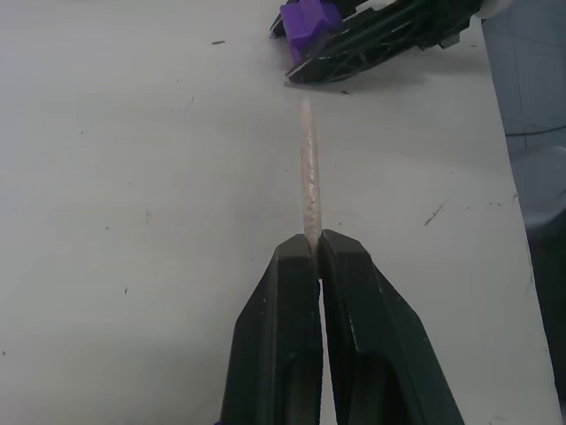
Input: Relative to point (145, 295), how far back does the purple block at (308, 20) sit?
1) 3.1 inches 2) 1.6 inches
Output: 2) 1.6 inches
Input: Relative to point (95, 226), how far back does point (319, 83) sit?
1) 0.9 inches 2) 1.6 inches
Output: 2) 1.6 inches
Input: Relative to point (282, 176), how far back does point (333, 88) sit?
1) 0.7 inches 2) 1.2 inches
Output: 2) 1.2 inches
Input: Work out how far point (95, 226) is from the purple block at (308, 20).
1) 1.5 inches 2) 5.6 inches 3) 2.9 inches 4) 11.0 inches
Output: 2) 5.6 inches
